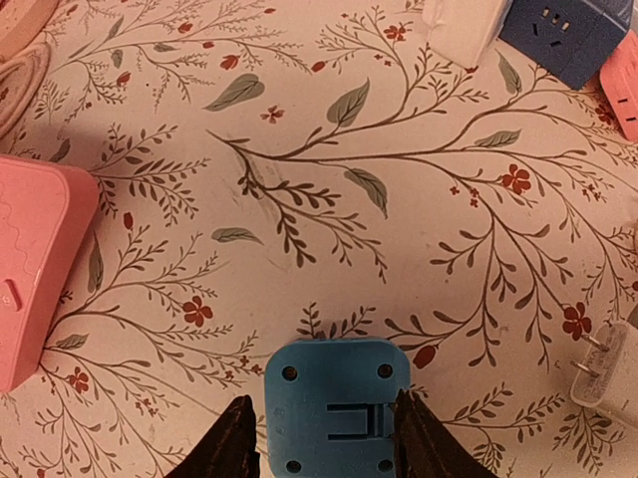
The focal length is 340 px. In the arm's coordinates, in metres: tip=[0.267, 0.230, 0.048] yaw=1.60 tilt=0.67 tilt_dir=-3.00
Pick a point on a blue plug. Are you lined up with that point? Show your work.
Blue plug: pixel (333, 388)
Going straight down, the gripper lands at: (329, 395)
Error right in the picture ≈ 0.002 m
Error up in the picture ≈ 0.002 m
Picture right, in the arm's axes = (cos(yaw), sin(yaw)) = (cos(1.60), sin(1.60)) = (-0.029, 1.000)
Picture up, in the arm's axes = (-sin(yaw), cos(yaw)) = (-1.000, -0.029)
Move = error right × picture right + error up × picture up = 0.002 × (-0.029, 1.000) + 0.002 × (-1.000, -0.029) = (-0.002, 0.002) m
Goal = tip + move = (0.267, 0.230) + (-0.002, 0.002) = (0.265, 0.232) m
Length of the move = √((-0.002)² + 0.002²) = 0.003 m
Lined up (within 0.02 m)? 0.003 < 0.02, so yes
